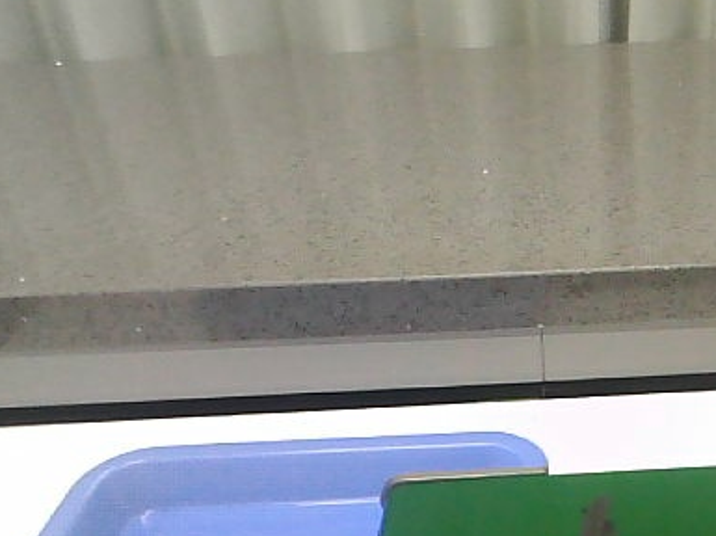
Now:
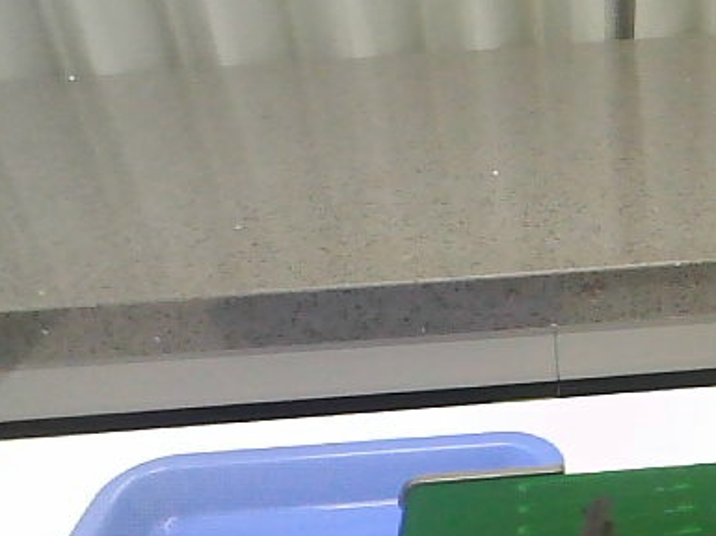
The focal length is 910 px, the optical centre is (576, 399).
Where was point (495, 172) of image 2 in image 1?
[485, 171]
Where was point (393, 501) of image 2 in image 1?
[373, 499]
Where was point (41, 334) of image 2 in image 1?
[21, 321]
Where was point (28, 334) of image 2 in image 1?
[8, 321]
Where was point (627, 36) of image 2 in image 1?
[621, 39]
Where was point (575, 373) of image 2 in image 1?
[560, 374]
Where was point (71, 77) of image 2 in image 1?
[58, 62]
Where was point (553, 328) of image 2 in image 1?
[539, 329]
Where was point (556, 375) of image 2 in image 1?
[542, 375]
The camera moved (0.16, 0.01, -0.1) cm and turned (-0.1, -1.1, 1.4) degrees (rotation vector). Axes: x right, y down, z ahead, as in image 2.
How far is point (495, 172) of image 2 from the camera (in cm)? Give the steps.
Same point in image 1: (485, 171)
Lens distortion: small
With the camera's turn undone = (485, 171) rotated by (0.1, 1.1, -1.4) degrees = (497, 172)
Disparity in x = 497 - 495 = 2 px, too small to triangulate
Estimated depth ~ 73.5 cm
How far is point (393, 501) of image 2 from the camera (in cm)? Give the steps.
Same point in image 1: (373, 499)
Lens distortion: small
With the camera's turn undone = (373, 499) rotated by (0.1, 1.1, -1.4) degrees = (394, 502)
Disparity in x = 394 - 393 = 1 px, too small to triangulate
Estimated depth ~ 53.5 cm
